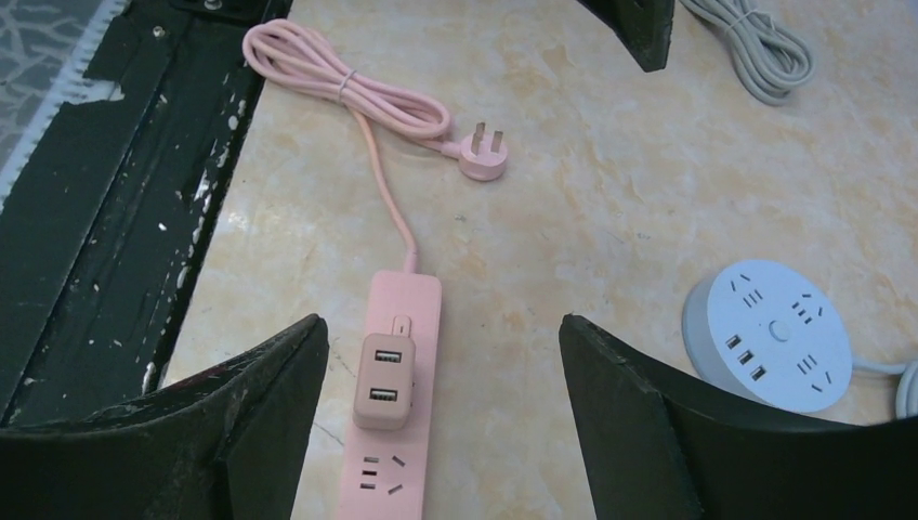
> Give me the position of the white power strip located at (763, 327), taking the gripper's closed fingertip point as the reference, in inches along the camera axes (x right, y down, z forward).
(8.3, 0.9, 6.6)
> If the gripper had to move its fingertip point to the tan USB plug, what x, y, z displacement in inches along the camera axes (x right, y down, z forward) would that be?
(-1.2, 1.0, 3.0)
